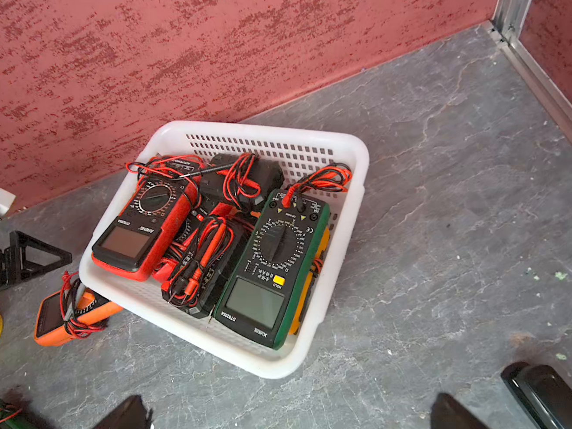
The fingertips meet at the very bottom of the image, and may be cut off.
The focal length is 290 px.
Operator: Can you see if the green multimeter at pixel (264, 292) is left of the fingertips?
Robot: yes
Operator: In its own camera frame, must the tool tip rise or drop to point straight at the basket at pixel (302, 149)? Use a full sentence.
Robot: The gripper, to aim squarely at the basket at pixel (302, 149), must move in the image up.
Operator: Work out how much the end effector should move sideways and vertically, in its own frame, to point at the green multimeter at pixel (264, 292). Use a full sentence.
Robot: In the end effector's frame, pointing the fingers straight at the green multimeter at pixel (264, 292) calls for a shift of 0.024 m left and 0.101 m down.
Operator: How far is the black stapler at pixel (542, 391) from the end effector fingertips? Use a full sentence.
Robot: The black stapler is located 0.273 m from the end effector's fingertips.
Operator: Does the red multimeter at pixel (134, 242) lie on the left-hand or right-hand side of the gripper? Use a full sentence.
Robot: Measured against the claw, the red multimeter at pixel (134, 242) lies left.
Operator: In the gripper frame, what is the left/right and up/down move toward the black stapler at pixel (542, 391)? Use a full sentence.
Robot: The alignment correction needed for the black stapler at pixel (542, 391) in the gripper's frame is 0.217 m right and 0.124 m down.
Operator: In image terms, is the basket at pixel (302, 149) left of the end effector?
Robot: no
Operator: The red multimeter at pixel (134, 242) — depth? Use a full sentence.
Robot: The photo places the red multimeter at pixel (134, 242) at a depth of 0.380 m.
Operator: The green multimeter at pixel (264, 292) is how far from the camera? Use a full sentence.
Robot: In this image, the depth of the green multimeter at pixel (264, 292) is roughly 0.329 m.
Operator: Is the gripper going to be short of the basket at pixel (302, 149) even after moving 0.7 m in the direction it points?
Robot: no
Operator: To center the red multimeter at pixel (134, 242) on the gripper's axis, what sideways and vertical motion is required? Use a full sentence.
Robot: The in-plane displacement from the gripper axis to the red multimeter at pixel (134, 242) amounts to 0.198 m left and 0.076 m down.
